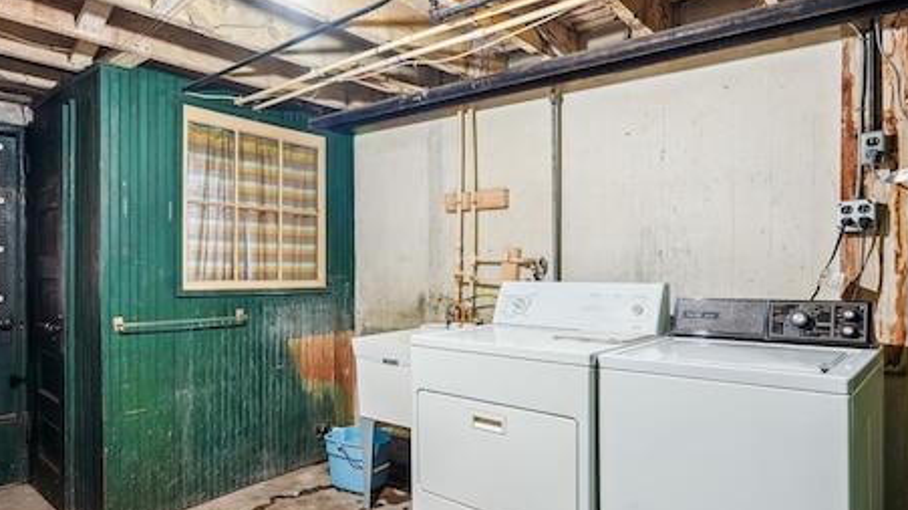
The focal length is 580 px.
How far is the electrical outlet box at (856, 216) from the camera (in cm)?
212.9
